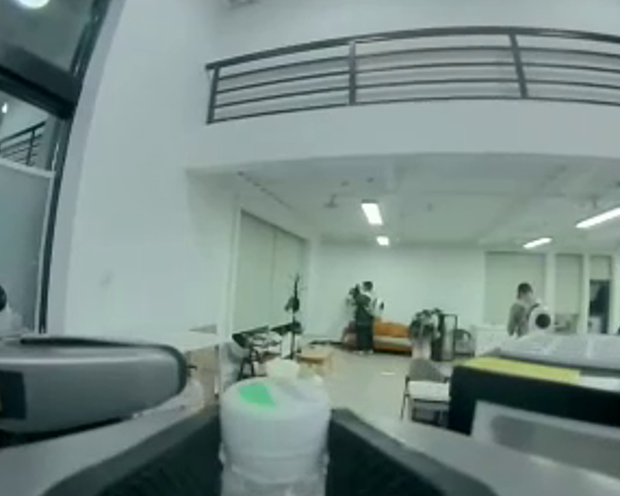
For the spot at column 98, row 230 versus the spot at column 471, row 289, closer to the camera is the spot at column 98, row 230.
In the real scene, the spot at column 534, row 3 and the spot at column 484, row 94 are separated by 139 centimetres, point to point.
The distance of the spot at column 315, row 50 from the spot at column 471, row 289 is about 589 centimetres.
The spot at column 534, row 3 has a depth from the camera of 260 centimetres.
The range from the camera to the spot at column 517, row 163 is 254 centimetres.
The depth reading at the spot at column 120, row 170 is 243 centimetres.
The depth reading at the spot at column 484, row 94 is 265 centimetres.
